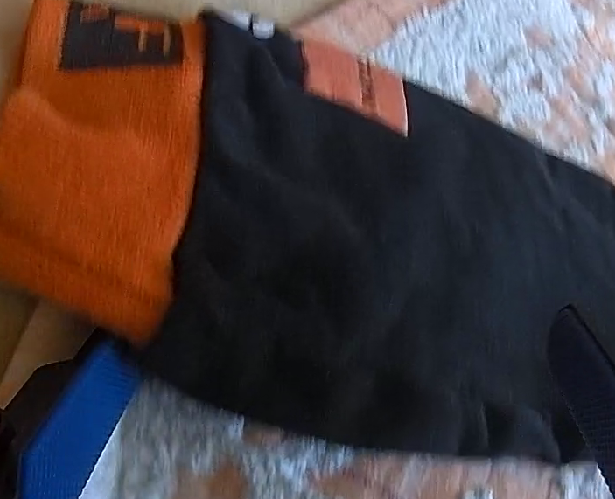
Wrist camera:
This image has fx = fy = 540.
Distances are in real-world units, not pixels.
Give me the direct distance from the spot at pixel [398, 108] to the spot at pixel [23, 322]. 0.129 m
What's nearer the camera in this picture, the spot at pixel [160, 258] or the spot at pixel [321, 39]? The spot at pixel [160, 258]
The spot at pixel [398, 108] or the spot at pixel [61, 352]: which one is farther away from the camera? The spot at pixel [398, 108]
